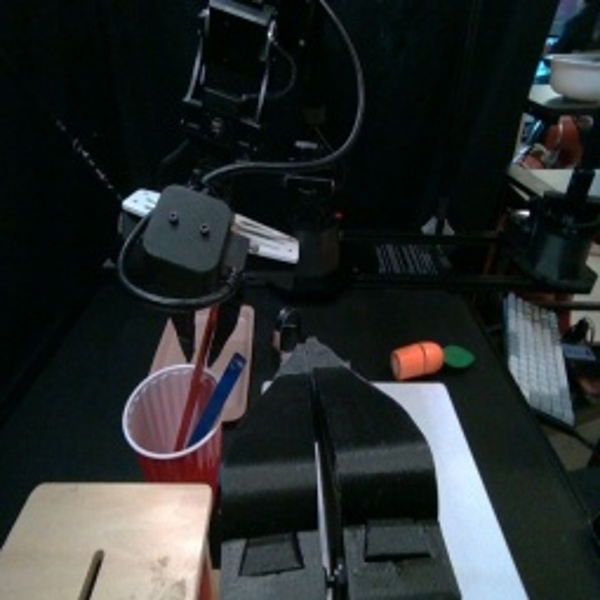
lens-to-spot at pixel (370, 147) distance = 86.9 centimeters.
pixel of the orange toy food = (424, 361)
